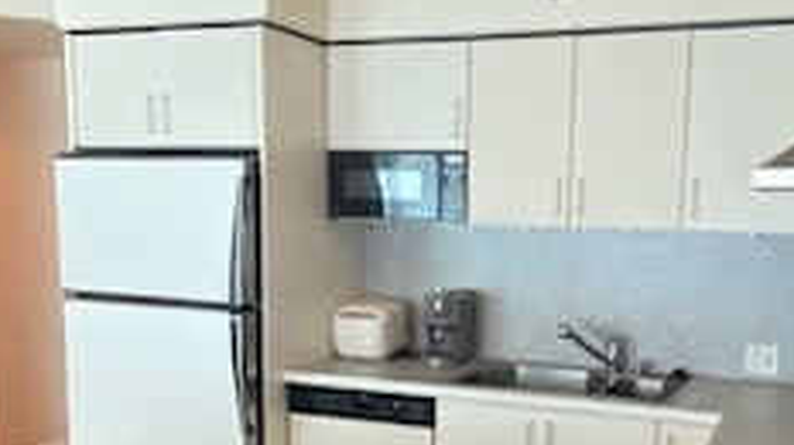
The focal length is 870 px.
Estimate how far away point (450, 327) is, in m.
3.35
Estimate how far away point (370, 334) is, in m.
3.36
